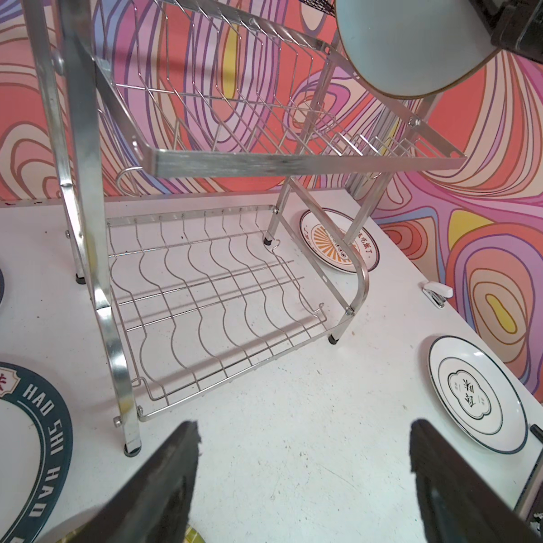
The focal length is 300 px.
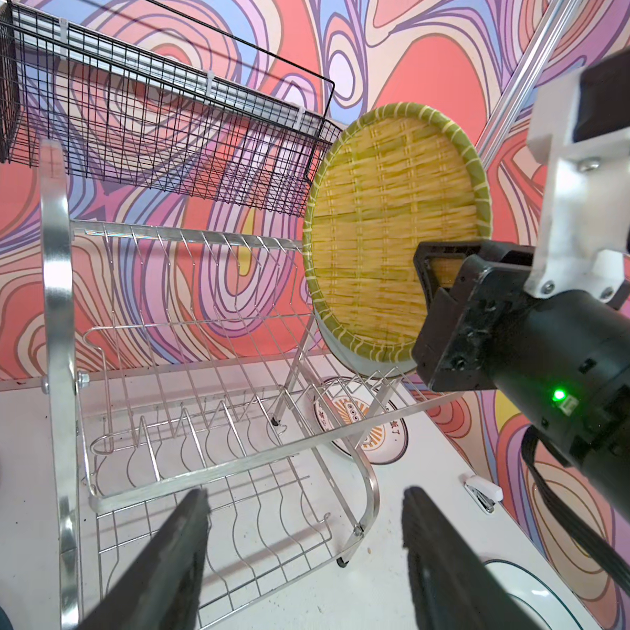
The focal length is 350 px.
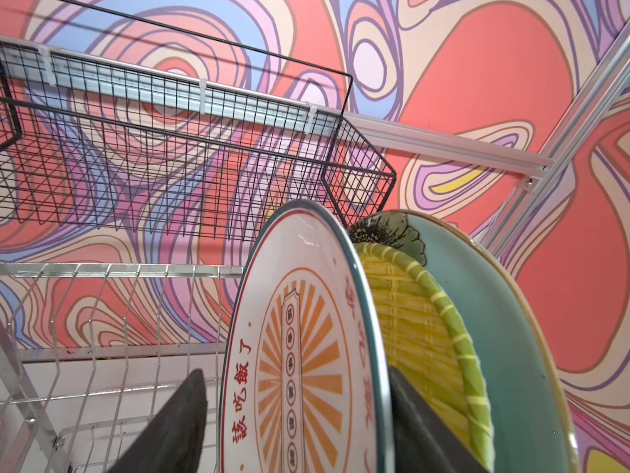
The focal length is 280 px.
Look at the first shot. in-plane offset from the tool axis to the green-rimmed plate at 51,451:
0.237 m left and 0.186 m down
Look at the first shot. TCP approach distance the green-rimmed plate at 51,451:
0.124 m
